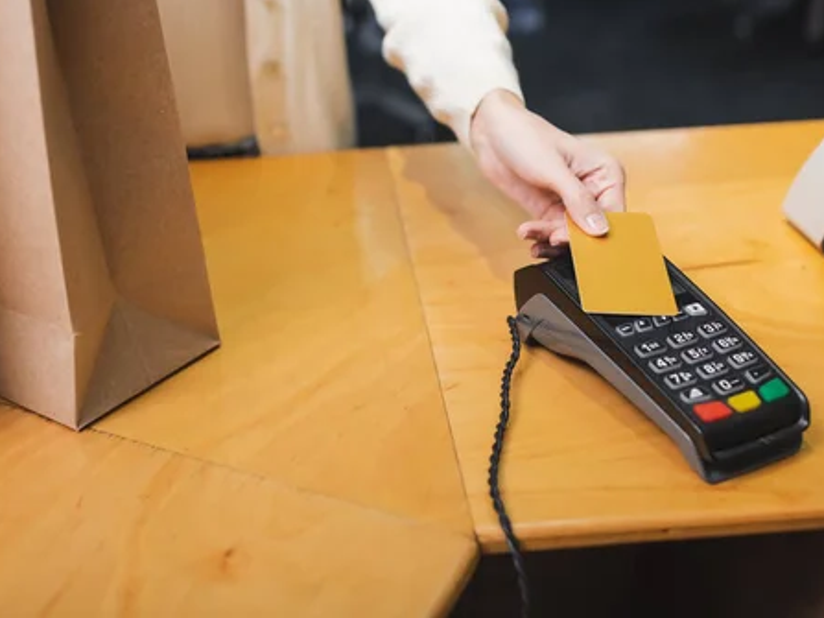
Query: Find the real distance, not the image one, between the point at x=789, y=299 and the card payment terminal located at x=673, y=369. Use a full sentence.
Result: A straight line from the point at x=789, y=299 to the card payment terminal located at x=673, y=369 would be 170 mm long.
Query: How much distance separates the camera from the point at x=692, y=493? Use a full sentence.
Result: The estimated depth of the point at x=692, y=493 from the camera is 882 mm.
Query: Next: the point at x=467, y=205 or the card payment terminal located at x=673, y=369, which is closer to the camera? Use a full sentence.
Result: Out of the point at x=467, y=205 and the card payment terminal located at x=673, y=369, closest to the camera is the card payment terminal located at x=673, y=369.
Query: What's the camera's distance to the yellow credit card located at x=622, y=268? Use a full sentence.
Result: The yellow credit card located at x=622, y=268 appears at a camera distance of 975 mm.
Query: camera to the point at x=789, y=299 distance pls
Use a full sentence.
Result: The estimated depth of the point at x=789, y=299 from the camera is 1056 mm.
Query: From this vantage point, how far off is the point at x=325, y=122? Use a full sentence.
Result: The z-distance from the camera to the point at x=325, y=122 is 1367 mm.
